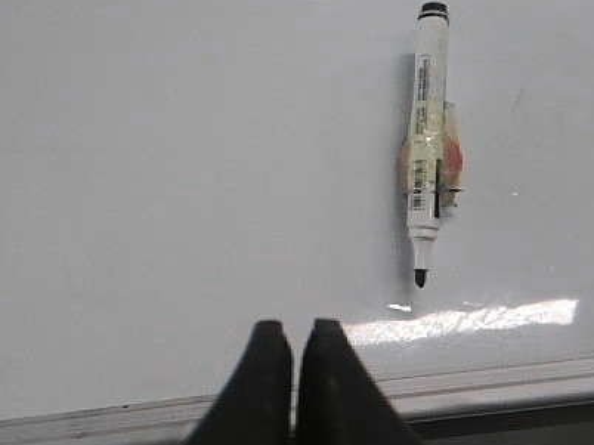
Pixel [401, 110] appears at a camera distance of 37 cm.
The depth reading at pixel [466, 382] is 34 cm.
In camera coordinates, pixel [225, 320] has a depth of 34 cm.
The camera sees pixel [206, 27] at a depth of 38 cm.
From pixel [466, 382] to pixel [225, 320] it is 11 cm.
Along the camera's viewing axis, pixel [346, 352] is 10 cm out.
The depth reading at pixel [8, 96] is 38 cm.
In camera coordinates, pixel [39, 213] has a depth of 36 cm.
